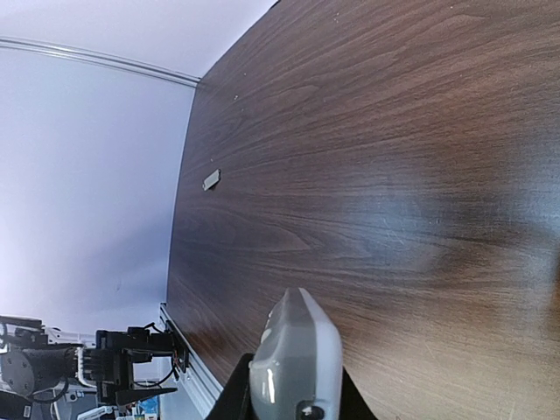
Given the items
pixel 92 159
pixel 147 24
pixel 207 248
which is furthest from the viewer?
pixel 92 159

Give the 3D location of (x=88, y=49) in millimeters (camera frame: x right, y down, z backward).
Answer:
(-604, -491, -688)

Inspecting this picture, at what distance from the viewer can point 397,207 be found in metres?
0.226

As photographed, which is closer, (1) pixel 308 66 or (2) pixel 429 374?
(2) pixel 429 374

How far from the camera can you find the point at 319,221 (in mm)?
302

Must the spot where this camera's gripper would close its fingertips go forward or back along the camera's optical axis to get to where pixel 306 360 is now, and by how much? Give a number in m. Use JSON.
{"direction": "back", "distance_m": 0.034}

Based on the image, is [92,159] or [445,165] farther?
[92,159]

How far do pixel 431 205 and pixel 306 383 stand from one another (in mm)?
183

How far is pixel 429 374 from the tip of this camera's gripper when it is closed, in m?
0.150

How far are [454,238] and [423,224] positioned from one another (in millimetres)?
28

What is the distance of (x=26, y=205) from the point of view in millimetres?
621

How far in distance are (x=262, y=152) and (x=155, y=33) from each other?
0.536 m

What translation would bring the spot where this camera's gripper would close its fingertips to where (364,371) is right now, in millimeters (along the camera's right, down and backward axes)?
(68, 87, -133)

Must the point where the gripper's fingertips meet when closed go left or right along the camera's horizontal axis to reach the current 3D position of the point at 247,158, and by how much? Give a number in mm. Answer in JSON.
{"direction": "left", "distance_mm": 60}

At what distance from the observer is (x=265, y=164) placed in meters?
0.410

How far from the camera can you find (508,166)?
0.502 ft

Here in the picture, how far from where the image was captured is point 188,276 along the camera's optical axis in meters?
0.636

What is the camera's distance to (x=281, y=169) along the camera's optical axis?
376 millimetres

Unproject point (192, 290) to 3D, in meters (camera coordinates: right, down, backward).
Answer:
(-0.201, 0.178, -0.611)

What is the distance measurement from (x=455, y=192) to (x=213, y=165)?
0.483 m

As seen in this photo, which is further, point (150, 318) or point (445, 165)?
point (150, 318)

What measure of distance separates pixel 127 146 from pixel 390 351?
86.5cm

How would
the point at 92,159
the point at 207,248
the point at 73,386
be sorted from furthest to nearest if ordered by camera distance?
the point at 92,159 → the point at 207,248 → the point at 73,386

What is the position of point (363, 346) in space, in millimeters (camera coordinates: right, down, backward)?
(68, 119, -231)

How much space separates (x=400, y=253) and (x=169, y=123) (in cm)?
85.2

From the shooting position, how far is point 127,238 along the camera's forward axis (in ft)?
2.611

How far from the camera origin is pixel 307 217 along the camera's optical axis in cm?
31.9
